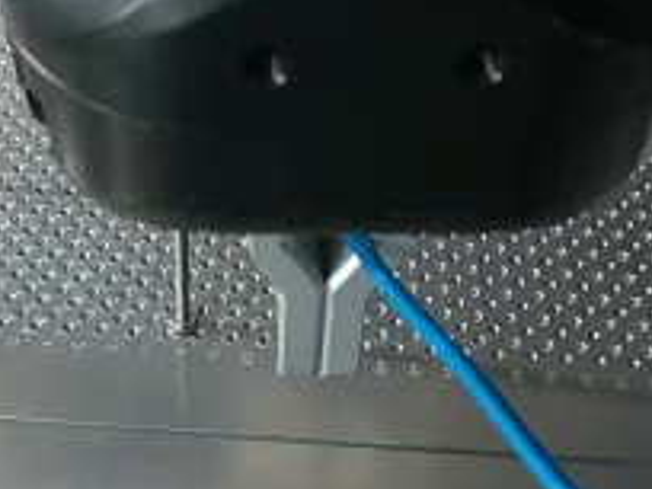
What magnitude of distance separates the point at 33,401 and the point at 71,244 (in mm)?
126

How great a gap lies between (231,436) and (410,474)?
3.93 inches

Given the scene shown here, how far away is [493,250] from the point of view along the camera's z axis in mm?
656

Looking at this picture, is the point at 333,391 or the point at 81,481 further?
the point at 333,391

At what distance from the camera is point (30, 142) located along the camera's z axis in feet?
2.277

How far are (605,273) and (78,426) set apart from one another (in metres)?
0.351

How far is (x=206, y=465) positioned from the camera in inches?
20.41

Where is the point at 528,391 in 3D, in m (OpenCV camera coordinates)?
(0.118, 0.086, 0.576)

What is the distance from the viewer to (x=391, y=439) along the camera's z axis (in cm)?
54.2

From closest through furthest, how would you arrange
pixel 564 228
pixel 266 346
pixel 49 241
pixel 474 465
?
pixel 474 465 < pixel 266 346 < pixel 49 241 < pixel 564 228

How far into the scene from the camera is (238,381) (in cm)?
56.0

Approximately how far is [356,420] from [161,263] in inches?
6.58

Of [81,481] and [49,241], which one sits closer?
[81,481]

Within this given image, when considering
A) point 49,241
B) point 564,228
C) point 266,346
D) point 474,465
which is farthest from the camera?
point 564,228

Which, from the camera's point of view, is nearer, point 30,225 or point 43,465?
point 43,465

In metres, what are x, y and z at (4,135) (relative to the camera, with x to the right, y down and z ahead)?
(-0.234, -0.080, 0.697)

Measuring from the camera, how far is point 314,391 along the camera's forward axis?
56.1 cm

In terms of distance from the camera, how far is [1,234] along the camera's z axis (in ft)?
2.054

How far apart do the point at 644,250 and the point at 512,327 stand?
0.121 metres

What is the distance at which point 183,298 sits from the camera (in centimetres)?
56.6

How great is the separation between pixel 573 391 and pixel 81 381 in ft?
0.939

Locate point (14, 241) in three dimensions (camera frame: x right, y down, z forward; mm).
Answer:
(-204, -2, 623)

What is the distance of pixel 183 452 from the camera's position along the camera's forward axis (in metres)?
0.523
